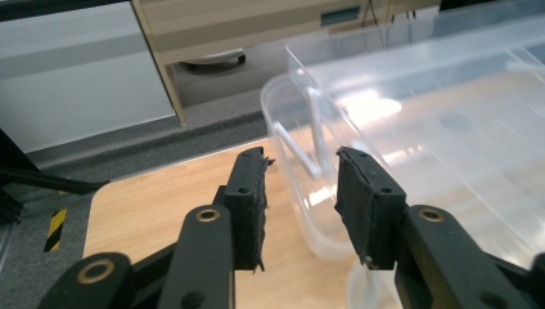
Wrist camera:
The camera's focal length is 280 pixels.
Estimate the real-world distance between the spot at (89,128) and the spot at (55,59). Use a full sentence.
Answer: The spot at (89,128) and the spot at (55,59) are 13.1 in apart.
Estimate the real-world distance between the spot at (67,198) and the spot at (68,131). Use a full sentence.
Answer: The spot at (67,198) and the spot at (68,131) are 13.0 in apart.
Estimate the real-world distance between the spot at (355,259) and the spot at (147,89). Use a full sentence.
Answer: The spot at (355,259) and the spot at (147,89) are 49.3 in apart.
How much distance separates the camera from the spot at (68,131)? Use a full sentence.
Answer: By my estimate, the spot at (68,131) is 50.5 in from the camera.
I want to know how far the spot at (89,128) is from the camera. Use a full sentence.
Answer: The distance from the camera to the spot at (89,128) is 51.3 in.
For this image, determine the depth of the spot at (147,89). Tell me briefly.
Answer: The spot at (147,89) is at a depth of 50.2 in.
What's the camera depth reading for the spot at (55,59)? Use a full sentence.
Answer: Seen from the camera, the spot at (55,59) lies at a depth of 42.4 in.
